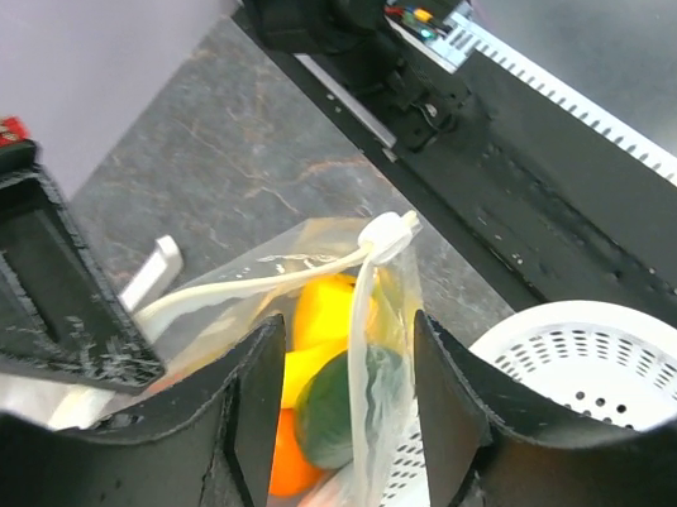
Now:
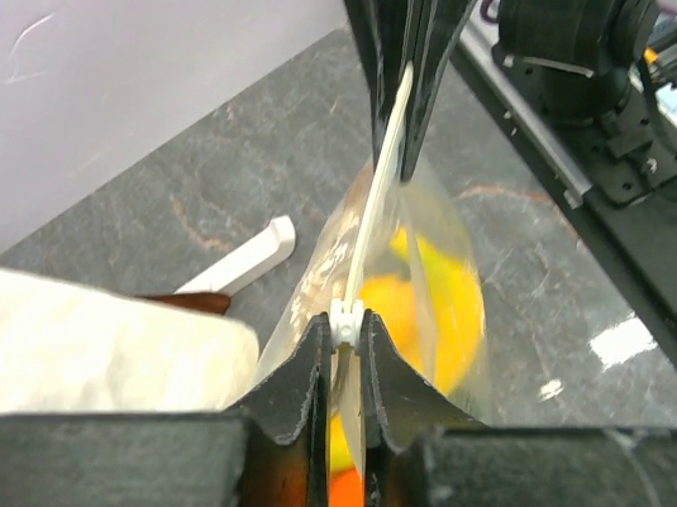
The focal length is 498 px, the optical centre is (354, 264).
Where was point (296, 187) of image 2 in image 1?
[177, 208]
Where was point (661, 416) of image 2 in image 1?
[472, 313]
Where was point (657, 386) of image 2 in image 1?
[466, 289]
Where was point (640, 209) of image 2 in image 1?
[434, 147]
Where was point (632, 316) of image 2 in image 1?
[441, 239]
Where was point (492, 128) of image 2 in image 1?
[316, 112]
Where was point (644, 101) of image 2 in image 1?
[418, 57]
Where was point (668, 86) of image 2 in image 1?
[440, 37]
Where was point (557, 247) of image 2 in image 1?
[378, 198]
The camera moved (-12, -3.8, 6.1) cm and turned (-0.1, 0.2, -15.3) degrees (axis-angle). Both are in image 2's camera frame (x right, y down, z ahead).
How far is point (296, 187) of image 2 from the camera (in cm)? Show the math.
In image 1: (177, 208)
Lens distortion: small
With the camera's turn undone = (177, 208) rotated by (0.1, -0.2, 15.3) degrees = (196, 162)
Shift in x = 196 - 296 = -100 px
Pixels from centre = 196 - 354 = -158 px
Depth = (focal length * move right - pixels from centre * move ahead) / shift = (498 * (-12) - (-158) * 6.1) / (-100) = (-5976 - (-963.8)) / (-100) = -5012.2 / (-100) = 50.1 cm
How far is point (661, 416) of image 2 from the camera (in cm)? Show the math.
In image 1: (472, 313)
Lens distortion: small
With the camera's turn undone = (472, 313) rotated by (0.1, -0.2, 15.3) degrees = (453, 341)
Shift in x = 453 - 661 = -208 px
Pixels from centre = 453 - 354 = 99 px
Depth = (focal length * move right - pixels from centre * move ahead) / shift = (498 * (-12) - 99 * 6.1) / (-208) = (-5976 - 603.9) / (-208) = -6579.9 / (-208) = 31.6 cm
